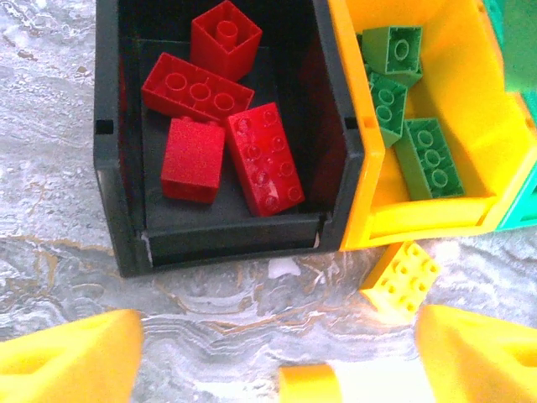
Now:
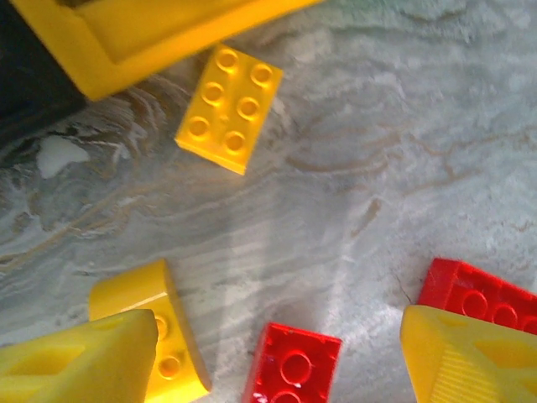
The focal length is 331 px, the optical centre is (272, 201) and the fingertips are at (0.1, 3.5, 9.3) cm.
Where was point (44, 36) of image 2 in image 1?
[354, 220]
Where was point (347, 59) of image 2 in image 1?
[466, 266]
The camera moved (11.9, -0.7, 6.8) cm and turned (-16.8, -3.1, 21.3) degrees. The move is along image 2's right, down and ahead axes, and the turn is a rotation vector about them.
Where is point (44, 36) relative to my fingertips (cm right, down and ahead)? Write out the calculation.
Match in image 1: (354, 220)
Lens distortion: small
With the camera's turn undone = (354, 220) rotated by (16.8, 3.1, -21.3) degrees = (360, 86)
Shift in x = 360 − 44 = 316 px
Pixels from centre = 360 − 272 = 88 px
Depth = (focal length × move right − pixels from centre × move ahead) ÷ shift = (331 × 11.9 − 88 × 6.8) ÷ 316 = (3938.9 − 598.4) ÷ 316 = 3340.5 ÷ 316 = 10.6 cm
Right of the camera ≈ -7.4 cm
Down from the camera ≈ -5.4 cm
From the fingertips = (right, down, depth) − fingertips = (-7.4, -5.4, 10.6) − (0.1, 3.5, 9.3) = (-7.5, -8.9, 1.3) cm
Between the fingers? no
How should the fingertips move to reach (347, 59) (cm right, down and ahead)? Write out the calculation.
Match in image 1: (466, 266)
Lens distortion: small
With the camera's turn undone = (466, 266) rotated by (16.8, 3.1, -21.3) degrees = (487, 88)
Shift in x = 487 − 347 = 140 px
Pixels from centre = 487 − 272 = 215 px
Depth = (focal length × move right − pixels from centre × move ahead) ÷ shift = (331 × 11.9 − 215 × 6.8) ÷ 140 = (3938.9 − 1462) ÷ 140 = 2476.9 ÷ 140 = 17.7 cm
Right of the camera = (x − centre x) × depth ÷ focal length = (347 − 272) × 17.7 ÷ 331 = 4.0 cm
Down from the camera = (y − centre y) × depth ÷ focal length = (59 − 201) × 17.7 ÷ 331 = -7.6 cm
From the fingertips = (right, down, depth) − fingertips = (4.0, -7.6, 17.7) − (0.1, 3.5, 9.3) = (3.9, -11.1, 8.4) cm
Between the fingers? no
